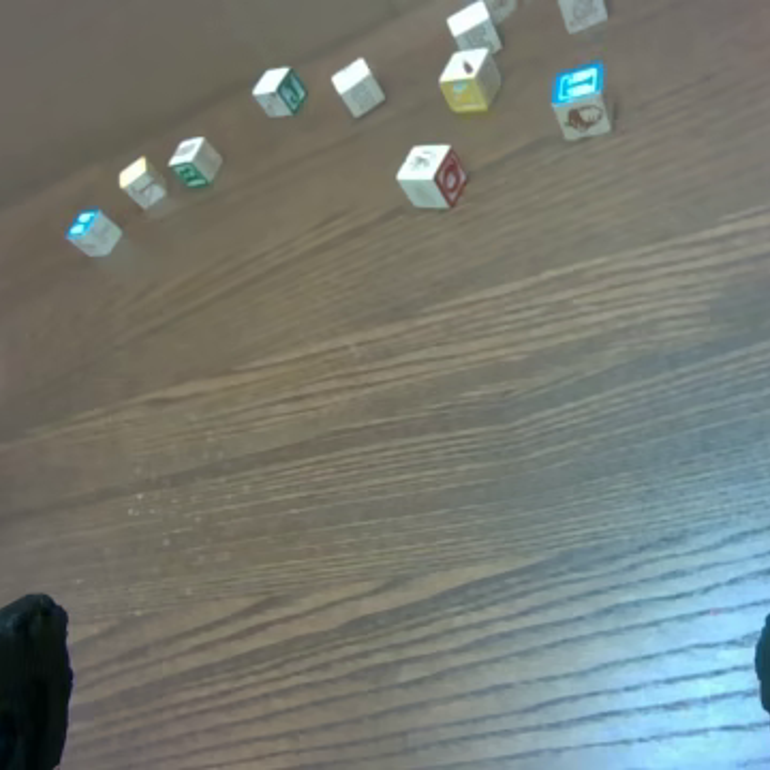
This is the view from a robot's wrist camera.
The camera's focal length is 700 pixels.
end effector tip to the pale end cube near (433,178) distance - 38cm
